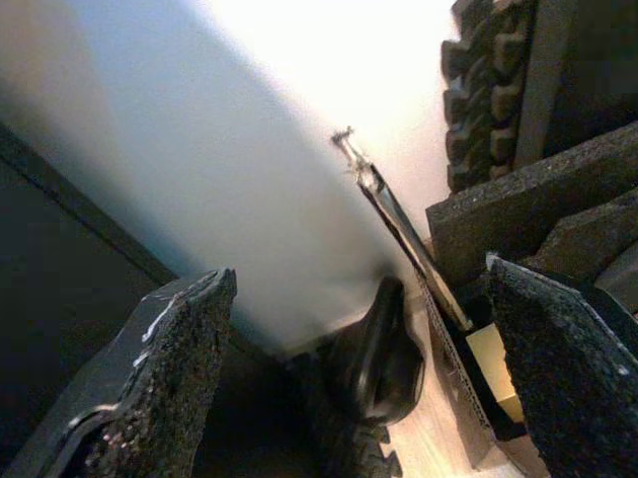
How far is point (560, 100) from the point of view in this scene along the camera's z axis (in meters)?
0.31

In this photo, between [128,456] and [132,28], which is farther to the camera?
[132,28]

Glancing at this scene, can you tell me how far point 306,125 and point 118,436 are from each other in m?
0.39

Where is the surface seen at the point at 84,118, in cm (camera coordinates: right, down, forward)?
(-20.6, -10.5, 36.1)

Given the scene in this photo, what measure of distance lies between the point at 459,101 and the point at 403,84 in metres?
0.06

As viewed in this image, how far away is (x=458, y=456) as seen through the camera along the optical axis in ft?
2.16

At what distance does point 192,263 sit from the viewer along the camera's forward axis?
21.77 inches

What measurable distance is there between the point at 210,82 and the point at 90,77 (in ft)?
0.31

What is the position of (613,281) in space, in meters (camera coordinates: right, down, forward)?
(0.266, 0.038, 0.369)

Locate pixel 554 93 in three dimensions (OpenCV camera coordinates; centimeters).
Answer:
(17.8, -11.0, 30.9)

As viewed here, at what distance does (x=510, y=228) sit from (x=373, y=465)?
0.51m

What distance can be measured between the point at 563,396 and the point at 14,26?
392 mm

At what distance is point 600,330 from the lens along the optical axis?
6.6 centimetres

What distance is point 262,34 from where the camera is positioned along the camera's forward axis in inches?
13.63

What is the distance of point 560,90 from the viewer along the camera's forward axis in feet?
1.01

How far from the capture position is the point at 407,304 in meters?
0.74

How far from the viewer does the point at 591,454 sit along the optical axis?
0.221ft

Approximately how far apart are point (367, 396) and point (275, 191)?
289 mm

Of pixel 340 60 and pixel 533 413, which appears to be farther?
pixel 340 60

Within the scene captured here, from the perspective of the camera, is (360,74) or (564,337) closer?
(564,337)

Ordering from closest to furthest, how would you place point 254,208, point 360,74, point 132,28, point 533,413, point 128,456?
point 128,456, point 533,413, point 132,28, point 360,74, point 254,208

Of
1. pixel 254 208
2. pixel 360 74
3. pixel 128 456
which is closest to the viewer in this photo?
pixel 128 456

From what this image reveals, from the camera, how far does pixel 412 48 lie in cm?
38.4
